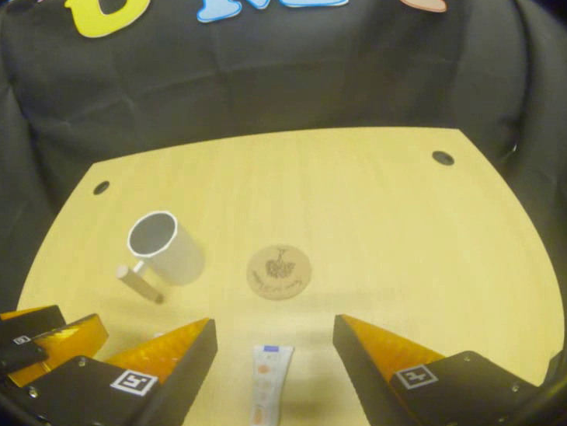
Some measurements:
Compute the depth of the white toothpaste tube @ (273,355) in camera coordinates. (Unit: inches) Maybe 11.1 in.
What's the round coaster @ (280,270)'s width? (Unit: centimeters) It measures about 8.9 cm.
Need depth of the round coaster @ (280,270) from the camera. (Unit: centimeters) 35.8 cm from the camera.
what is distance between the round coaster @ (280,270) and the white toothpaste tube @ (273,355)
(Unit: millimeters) 136 mm or so.
